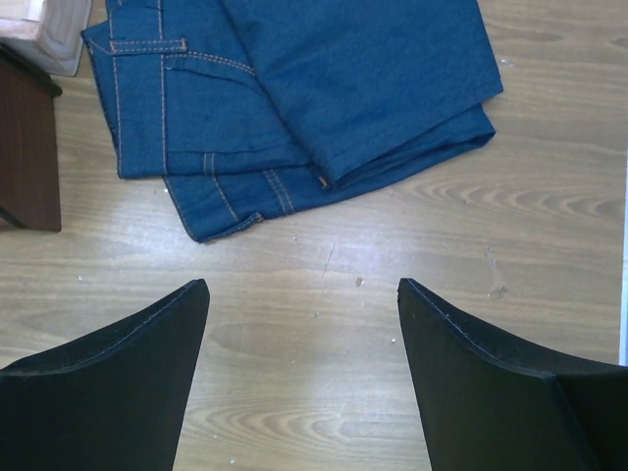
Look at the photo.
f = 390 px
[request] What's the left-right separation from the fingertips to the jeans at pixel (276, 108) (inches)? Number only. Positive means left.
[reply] 1.1
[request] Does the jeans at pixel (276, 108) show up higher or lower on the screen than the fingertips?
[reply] higher
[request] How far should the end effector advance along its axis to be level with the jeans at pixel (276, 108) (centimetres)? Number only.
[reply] 21.4
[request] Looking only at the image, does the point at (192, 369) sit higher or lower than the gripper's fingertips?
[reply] lower
